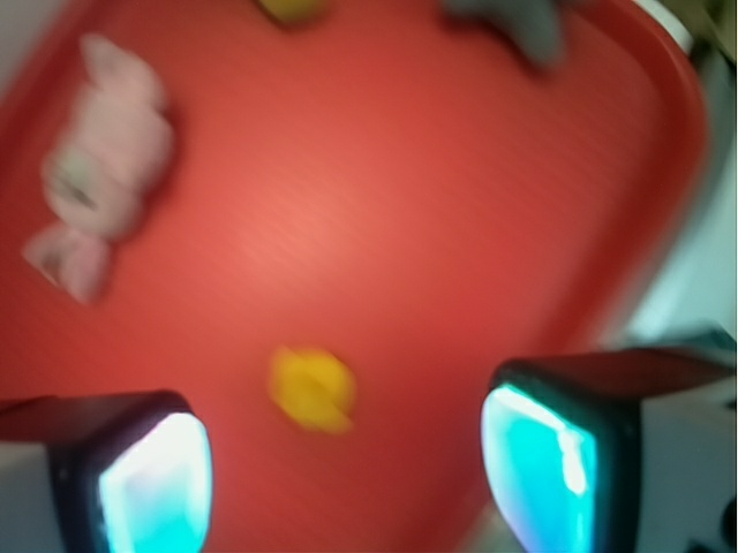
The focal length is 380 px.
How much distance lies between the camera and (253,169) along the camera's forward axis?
173 millimetres

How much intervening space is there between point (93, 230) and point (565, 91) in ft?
0.729

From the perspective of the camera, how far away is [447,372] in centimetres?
17.1

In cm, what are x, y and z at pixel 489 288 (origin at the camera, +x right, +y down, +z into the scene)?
(6.3, 0.3, 17.1)

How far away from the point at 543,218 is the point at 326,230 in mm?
99

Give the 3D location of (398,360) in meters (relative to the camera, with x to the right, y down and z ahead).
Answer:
(0.022, 0.035, 0.171)

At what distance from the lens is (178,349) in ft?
0.568

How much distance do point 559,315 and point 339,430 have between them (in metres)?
0.113

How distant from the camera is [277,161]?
173 millimetres

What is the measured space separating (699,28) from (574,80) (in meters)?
0.088

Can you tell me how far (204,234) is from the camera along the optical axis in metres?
0.173

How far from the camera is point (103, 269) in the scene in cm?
17.3

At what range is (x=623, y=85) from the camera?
17.0 cm

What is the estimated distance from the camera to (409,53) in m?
0.172

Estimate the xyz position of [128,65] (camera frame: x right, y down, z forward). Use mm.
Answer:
(-88, -86, 143)

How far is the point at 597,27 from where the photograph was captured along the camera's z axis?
0.170 m

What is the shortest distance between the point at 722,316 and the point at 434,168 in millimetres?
161

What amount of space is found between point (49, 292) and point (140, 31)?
13.4cm
